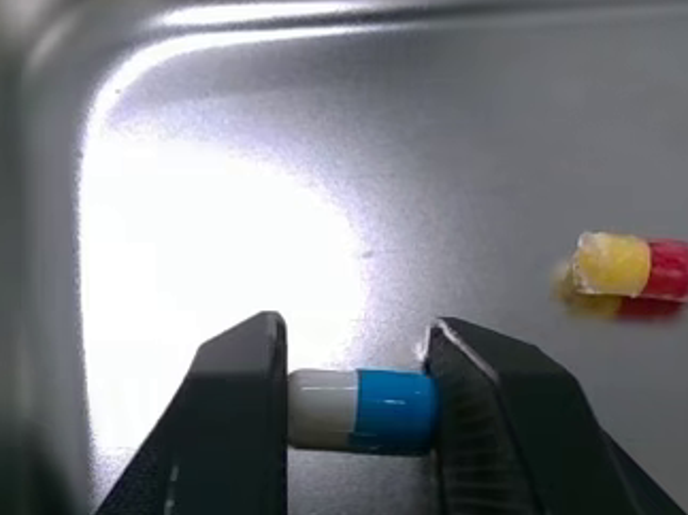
Prompt: how much further is point x=395, y=128 than the blue-white capsule at x=363, y=407 from the cam
Give it in cm. Answer in a sentence.
Response: Subtracting the depth of the blue-white capsule at x=363, y=407 from that of point x=395, y=128 gives 2.8 cm.

Prompt: Is point x=537, y=392 more remote from the camera than point x=352, y=252? True or false?
Response: False

Prompt: From the camera, how far is point x=388, y=145 in cm? Answer in a sentence.
Response: In this image, the depth of point x=388, y=145 is roughly 12.5 cm.

